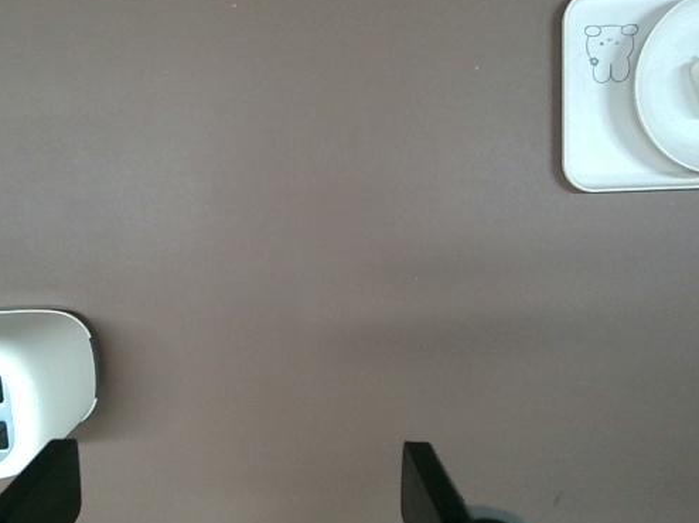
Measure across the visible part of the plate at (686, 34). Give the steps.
Physical size ≈ 16.9 cm
Edges: (678, 4), (678, 161)
Size in the image = 161 − 4 = 157 px
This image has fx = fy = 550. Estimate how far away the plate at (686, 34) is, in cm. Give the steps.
Depth = focal length × physical size ÷ size in the image = 550 × 16.9 ÷ 157 = 59.2 cm
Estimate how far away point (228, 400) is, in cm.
63.6
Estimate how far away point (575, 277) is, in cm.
62.9
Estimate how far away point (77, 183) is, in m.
0.613
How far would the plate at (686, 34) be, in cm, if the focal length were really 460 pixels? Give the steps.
Depth = focal length × physical size ÷ size in the image = 460 × 16.9 ÷ 157 = 49.5 cm
